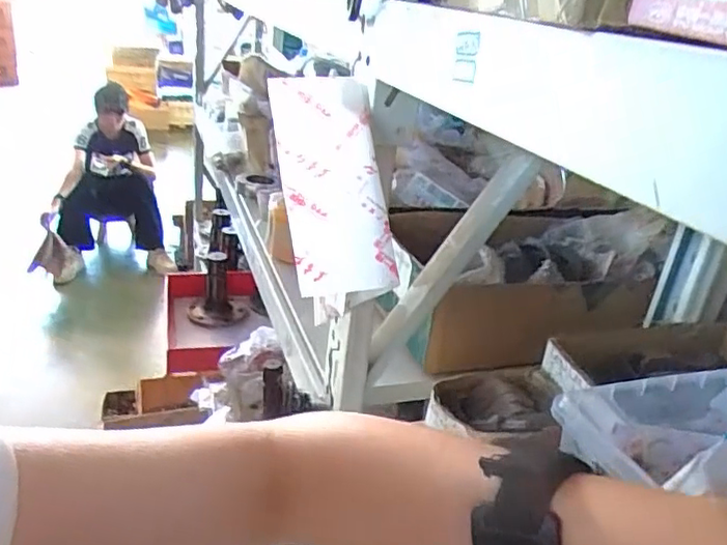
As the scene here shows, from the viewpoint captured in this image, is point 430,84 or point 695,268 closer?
point 430,84

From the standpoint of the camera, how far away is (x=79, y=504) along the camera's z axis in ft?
0.83

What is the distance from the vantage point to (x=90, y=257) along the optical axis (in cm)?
271.2

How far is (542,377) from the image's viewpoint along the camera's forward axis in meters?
0.61

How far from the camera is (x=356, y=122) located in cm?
43.3

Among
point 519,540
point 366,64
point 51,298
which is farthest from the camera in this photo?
point 51,298

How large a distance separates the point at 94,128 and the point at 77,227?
1.415 ft

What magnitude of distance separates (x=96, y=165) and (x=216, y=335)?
5.468 feet

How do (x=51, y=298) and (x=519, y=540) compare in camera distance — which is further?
(x=51, y=298)

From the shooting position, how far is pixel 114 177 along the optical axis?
8.706 ft

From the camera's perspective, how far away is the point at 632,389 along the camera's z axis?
0.48 m

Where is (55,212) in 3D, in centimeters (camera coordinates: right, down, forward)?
(-123.3, -23.9, 249.9)

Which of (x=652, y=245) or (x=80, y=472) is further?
(x=652, y=245)

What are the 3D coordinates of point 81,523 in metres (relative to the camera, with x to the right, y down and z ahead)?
(-0.115, 0.102, 0.254)

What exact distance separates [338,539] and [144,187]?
2645 mm

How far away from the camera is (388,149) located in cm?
47.9

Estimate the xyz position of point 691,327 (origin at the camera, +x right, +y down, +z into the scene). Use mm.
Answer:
(349, 59, 665)

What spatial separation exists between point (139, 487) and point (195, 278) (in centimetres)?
122.2

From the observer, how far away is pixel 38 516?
0.804 feet

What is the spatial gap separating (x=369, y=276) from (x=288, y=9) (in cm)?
38.9

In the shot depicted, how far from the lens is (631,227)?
0.74 m

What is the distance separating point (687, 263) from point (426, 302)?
0.30 meters

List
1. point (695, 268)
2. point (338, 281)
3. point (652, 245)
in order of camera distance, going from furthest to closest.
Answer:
point (652, 245)
point (695, 268)
point (338, 281)
